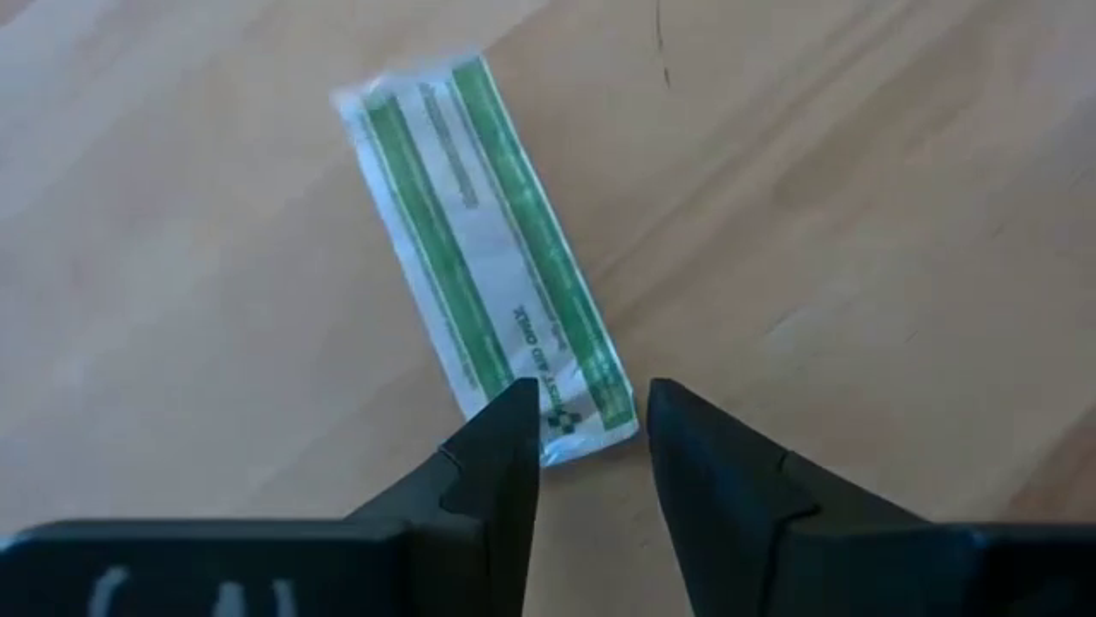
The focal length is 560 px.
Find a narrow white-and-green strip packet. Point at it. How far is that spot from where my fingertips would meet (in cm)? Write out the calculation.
Where the fingertips would meet: at (603, 411), depth ≈ 11.0 cm
Narrow white-and-green strip packet: at (516, 326), depth ≈ 11.5 cm
Forward = object depth - fingertip depth = 11.5 - 11.0 = 0.5 cm
Right of the fingertips ≈ -1.7 cm
Down from the fingertips ≈ -1.7 cm
Straight-line distance = √(forward² + right² + down²) = √(0.5² + (-1.7)² + (-1.7)²) = 2.5 cm
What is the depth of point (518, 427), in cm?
8.2
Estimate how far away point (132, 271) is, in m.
0.12
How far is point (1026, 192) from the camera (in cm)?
10.9
